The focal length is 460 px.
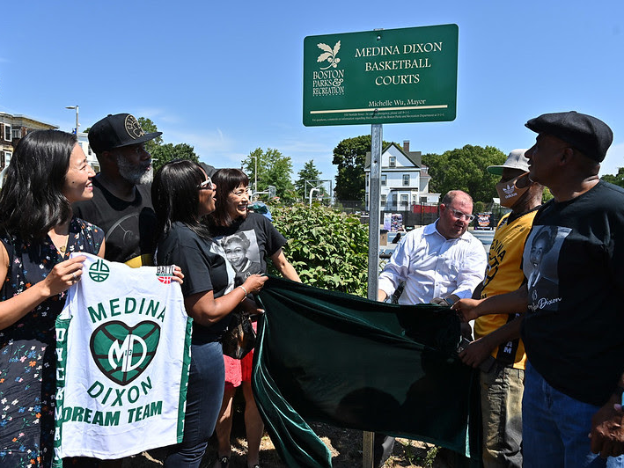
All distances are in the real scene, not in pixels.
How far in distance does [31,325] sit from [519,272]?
2.60 meters

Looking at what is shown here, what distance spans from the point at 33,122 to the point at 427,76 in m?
70.9

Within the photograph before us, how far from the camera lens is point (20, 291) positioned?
204 cm

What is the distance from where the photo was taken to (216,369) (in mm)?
2562

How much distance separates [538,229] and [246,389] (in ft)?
8.41

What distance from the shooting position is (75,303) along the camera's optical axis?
7.07ft

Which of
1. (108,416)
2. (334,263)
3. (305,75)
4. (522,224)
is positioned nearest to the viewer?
(108,416)

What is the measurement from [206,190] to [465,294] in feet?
6.93

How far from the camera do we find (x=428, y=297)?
12.1 ft

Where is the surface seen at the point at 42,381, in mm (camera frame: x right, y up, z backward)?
(-1221, -669, -2096)

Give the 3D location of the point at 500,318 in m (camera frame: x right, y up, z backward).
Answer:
(1.15, -0.52, -2.77)

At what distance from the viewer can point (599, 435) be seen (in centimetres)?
175

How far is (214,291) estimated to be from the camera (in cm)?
262

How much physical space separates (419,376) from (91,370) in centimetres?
187

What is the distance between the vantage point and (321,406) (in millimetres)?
2995

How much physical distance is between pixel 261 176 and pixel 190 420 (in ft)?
111

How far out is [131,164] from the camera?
2858 mm

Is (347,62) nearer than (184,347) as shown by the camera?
No

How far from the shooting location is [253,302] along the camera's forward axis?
10.0ft

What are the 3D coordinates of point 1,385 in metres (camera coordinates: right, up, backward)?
(-1.32, -0.64, -1.96)

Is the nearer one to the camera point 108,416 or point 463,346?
point 108,416

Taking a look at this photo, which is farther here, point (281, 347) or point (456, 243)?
point (456, 243)

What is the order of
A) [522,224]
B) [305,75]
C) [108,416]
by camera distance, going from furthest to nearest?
[305,75]
[522,224]
[108,416]
